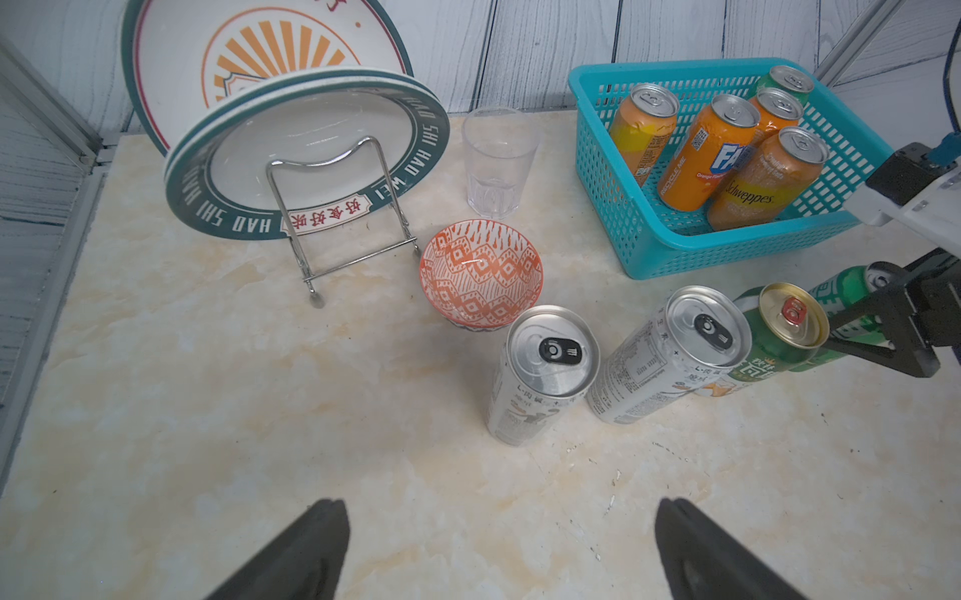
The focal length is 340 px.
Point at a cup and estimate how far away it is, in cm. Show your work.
Location: (502, 159)
Opposite edges: (466, 165), (532, 160)
Size in the image = √((532 − 466)² + (165 − 160)²) = 66 px
True size ≈ 6.9 cm
Depth = focal length × true size ÷ size in the image = 340 × 6.9 ÷ 66 = 35.5 cm
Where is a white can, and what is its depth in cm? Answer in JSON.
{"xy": [688, 346], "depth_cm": 20.0}
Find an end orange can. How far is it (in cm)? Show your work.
Location: (718, 138)
Opposite edges: (685, 137), (730, 169)
Size in the image = √((730 − 685)² + (169 − 137)²) = 55 px
True size ≈ 6.0 cm
Depth = focal length × true size ÷ size in the image = 340 × 6.0 ÷ 55 = 37.1 cm
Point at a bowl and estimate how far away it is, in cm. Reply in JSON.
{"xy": [482, 269], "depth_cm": 35.8}
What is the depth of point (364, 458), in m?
0.281
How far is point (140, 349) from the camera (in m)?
0.300
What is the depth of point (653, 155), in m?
0.374
